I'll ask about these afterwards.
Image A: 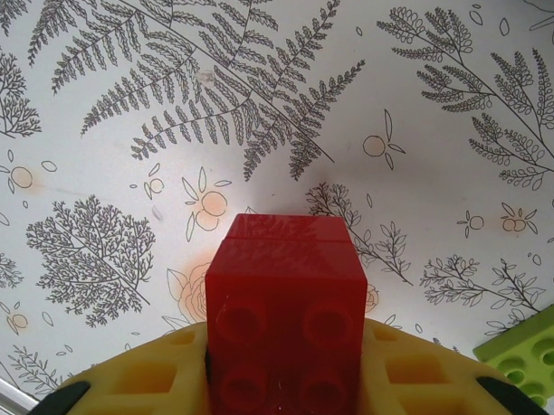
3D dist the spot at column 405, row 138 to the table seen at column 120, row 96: 11 centimeters.
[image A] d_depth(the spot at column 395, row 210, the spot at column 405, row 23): 2 centimeters.
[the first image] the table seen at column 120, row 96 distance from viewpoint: 13 centimeters.
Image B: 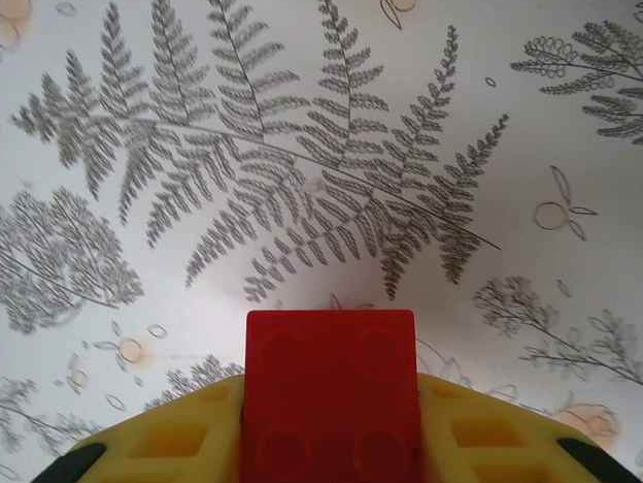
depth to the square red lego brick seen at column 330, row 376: 8 centimeters.
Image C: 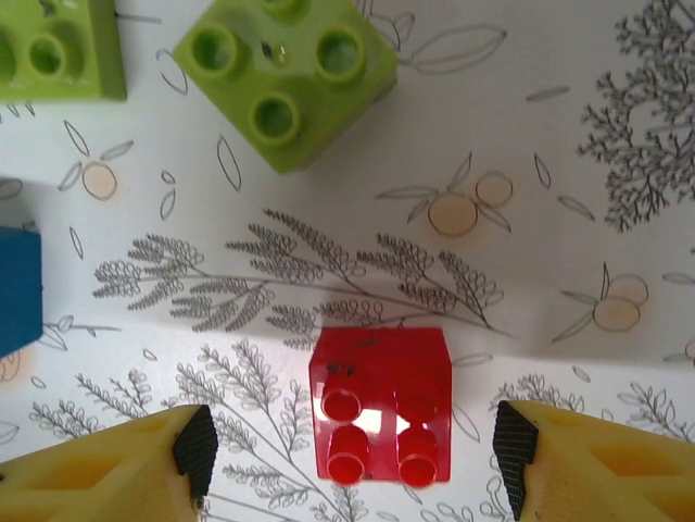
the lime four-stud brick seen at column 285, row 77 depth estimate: 8 centimeters.
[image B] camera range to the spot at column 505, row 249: 12 centimeters.
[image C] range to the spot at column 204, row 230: 11 centimeters.
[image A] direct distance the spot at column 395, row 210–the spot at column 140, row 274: 11 centimeters.
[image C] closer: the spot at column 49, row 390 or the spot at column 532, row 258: The spot at column 532, row 258.
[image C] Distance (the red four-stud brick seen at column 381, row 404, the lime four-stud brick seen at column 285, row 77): 7 centimeters.
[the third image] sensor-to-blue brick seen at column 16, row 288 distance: 11 centimeters.
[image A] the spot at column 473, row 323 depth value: 15 centimeters.
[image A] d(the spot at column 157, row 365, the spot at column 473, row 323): 14 centimeters.
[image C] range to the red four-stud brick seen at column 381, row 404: 9 centimeters.
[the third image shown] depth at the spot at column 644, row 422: 11 centimeters.
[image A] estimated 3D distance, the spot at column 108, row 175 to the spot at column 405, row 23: 13 centimeters.
